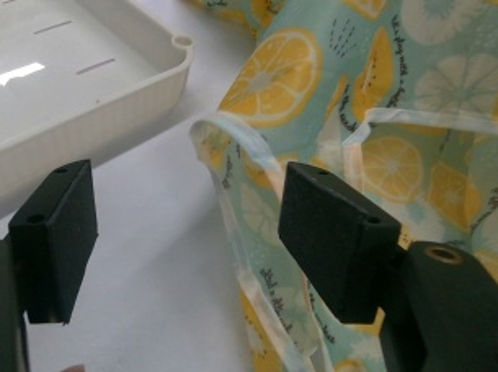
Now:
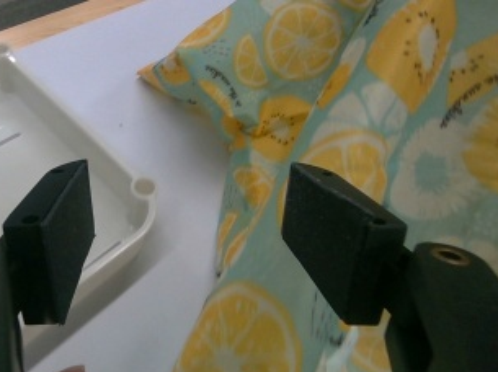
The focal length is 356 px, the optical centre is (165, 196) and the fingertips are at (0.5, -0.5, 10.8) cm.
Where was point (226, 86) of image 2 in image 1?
out of view
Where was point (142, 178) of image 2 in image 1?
[181, 36]
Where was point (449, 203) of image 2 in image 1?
[454, 25]
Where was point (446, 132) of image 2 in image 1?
out of view
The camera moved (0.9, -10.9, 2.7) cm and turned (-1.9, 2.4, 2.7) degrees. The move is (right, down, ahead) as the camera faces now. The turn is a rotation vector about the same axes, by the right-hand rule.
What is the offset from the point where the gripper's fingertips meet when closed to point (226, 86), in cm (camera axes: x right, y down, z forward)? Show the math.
Same point in image 1: out of view, so can't triangulate
Depth by eye: about 22.9 cm
Right of the camera = (x - centre x) * depth / focal length = (226 - 165) * 22.9 / 356 = 3.9 cm
Down from the camera = (y - centre y) * depth / focal length = (86 - 196) * 22.9 / 356 = -7.1 cm
From the fingertips = (right, down, depth) - fingertips = (3.9, -7.1, 22.9) - (0.5, -0.5, 10.8) = (3.4, -6.6, 12.1) cm
If I closed now, would that point be between the fingertips? no
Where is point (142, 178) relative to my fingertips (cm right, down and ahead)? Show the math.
Same point in image 1: (181, 36)
Lens distortion: small
With the camera's turn undone = (181, 36) rotated by (1.9, -2.4, -2.7) degrees = (158, 21)
Shift in y = 21 - 178 = -157 px
Pixels from centre = 21 - 196 = -175 px
Depth = (focal length * move down - pixels from centre * move ahead) / shift = (356 * (-10.9) - (-175) * 2.7) / (-157) = (-3880.4 - (-472.5)) / (-157) = -3407.9 / (-157) = 21.7 cm
Right of the camera = (x - centre x) * depth / focal length = (142 - 165) * 21.7 / 356 = -1.4 cm
Down from the camera = (y - centre y) * depth / focal length = (178 - 196) * 21.7 / 356 = -1.1 cm
From the fingertips = (right, down, depth) - fingertips = (-1.4, -1.1, 21.7) - (0.5, -0.5, 10.8) = (-1.9, -0.6, 10.9) cm
If I closed now, would that point be between the fingertips? no
